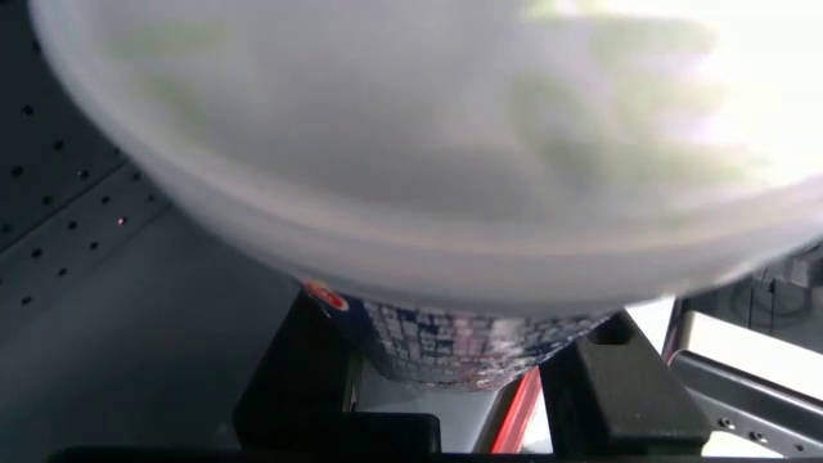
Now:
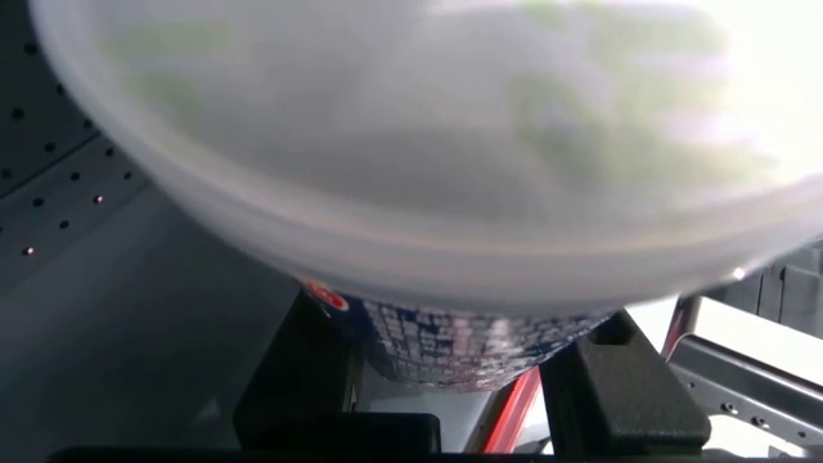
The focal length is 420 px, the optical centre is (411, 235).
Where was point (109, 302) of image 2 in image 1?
[134, 318]
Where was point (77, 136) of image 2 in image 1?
[106, 165]
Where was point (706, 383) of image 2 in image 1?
[702, 399]
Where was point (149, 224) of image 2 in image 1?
[170, 245]
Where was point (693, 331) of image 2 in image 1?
[687, 347]
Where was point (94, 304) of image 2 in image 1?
[120, 320]
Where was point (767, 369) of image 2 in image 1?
[764, 384]
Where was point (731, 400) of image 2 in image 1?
[727, 415]
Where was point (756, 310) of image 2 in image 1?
[748, 325]
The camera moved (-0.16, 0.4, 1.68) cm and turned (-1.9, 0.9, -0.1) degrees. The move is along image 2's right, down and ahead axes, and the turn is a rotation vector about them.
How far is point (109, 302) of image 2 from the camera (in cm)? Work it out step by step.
Same point in image 1: (134, 318)
Lens distortion: small
Corrected for the turn = (134, 318) rotated by (1.9, -0.9, 0.1) degrees = (126, 304)
Shift in x = 126 - 109 = 17 px
Pixels from centre = 126 - 411 = -285 px
Depth = (focal length · move right - pixels from centre · move ahead) / shift = (420 · (-0.16) - (-285) · 1.68) / 17 = (-67.2 - (-478.8)) / 17 = 411.6 / 17 = 24.2 cm
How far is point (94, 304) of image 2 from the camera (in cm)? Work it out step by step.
Same point in image 1: (120, 320)
Lens distortion: small
Corrected for the turn = (120, 320) rotated by (1.9, -0.9, 0.1) degrees = (112, 306)
Shift in x = 112 - 94 = 18 px
Pixels from centre = 112 - 411 = -299 px
Depth = (focal length · move right - pixels from centre · move ahead) / shift = (420 · (-0.16) - (-299) · 1.68) / 18 = (-67.2 - (-502.32)) / 18 = 435.12 / 18 = 24.2 cm
